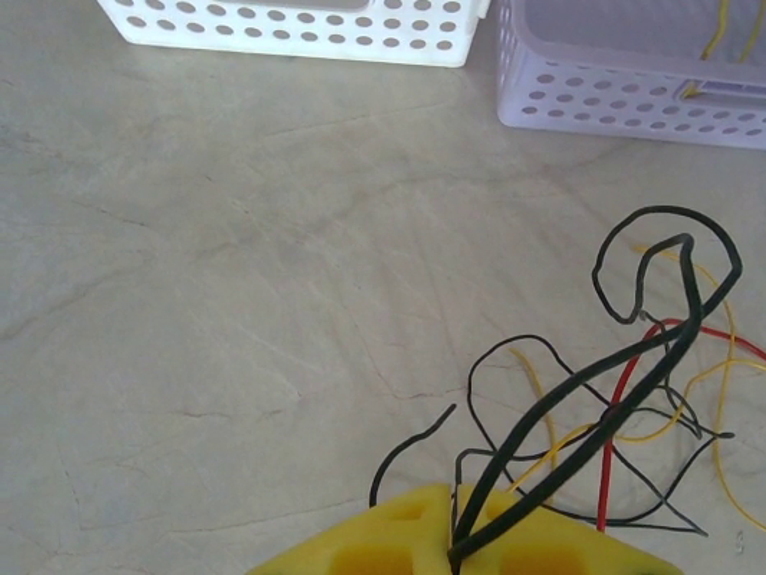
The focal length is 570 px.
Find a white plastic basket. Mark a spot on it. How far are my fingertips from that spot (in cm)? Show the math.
Where the fingertips would meet: at (456, 517), depth ≈ 9.3 cm
White plastic basket: at (423, 10), depth ≈ 28.1 cm
Forward = object depth - fingertip depth = 28.1 - 9.3 = 18.8 cm
Right of the fingertips ≈ -1.5 cm
Down from the fingertips ≈ -18.2 cm
Straight-line distance = √(forward² + right² + down²) = √(18.8² + (-1.5)² + (-18.2)²) = 26.2 cm
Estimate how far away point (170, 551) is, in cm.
25.4
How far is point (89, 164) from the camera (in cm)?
29.2
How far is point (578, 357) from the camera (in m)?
0.301
